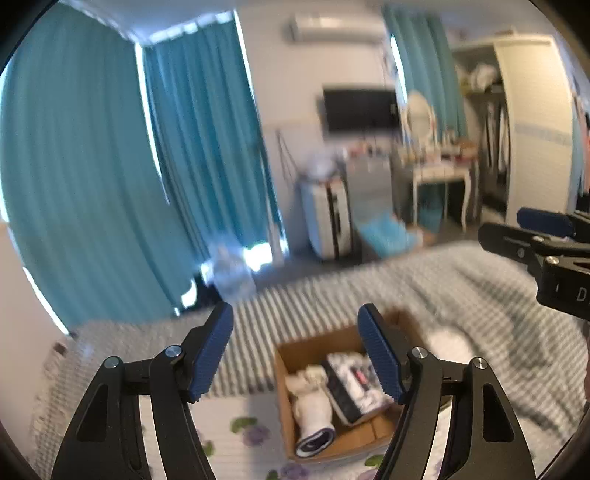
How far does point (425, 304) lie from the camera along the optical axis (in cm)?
44.5

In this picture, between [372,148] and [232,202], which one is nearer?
[372,148]

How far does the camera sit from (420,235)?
1.405m

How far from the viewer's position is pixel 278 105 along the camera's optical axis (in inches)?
64.46

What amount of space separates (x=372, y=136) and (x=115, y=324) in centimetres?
219.6

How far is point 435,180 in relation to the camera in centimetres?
161.0

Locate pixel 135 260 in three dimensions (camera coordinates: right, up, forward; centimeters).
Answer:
(-94.6, -7.9, 113.1)

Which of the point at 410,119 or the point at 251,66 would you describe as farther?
the point at 410,119

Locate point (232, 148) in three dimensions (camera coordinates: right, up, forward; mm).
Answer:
(-519, 856, 1782)

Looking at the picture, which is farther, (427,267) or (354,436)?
(427,267)

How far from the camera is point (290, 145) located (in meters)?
1.796

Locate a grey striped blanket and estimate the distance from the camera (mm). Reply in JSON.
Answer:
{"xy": [461, 281], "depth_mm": 452}

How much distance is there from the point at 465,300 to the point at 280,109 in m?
1.861

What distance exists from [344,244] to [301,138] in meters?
0.966

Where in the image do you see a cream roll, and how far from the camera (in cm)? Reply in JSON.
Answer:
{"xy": [312, 406], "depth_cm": 25.9}

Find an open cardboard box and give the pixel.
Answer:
[286, 364]

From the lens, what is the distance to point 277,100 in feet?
5.314

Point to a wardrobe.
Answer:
(524, 122)

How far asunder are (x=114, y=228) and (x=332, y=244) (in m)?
1.544

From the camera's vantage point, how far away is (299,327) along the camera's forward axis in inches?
18.18

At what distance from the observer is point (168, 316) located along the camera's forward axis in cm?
133.4
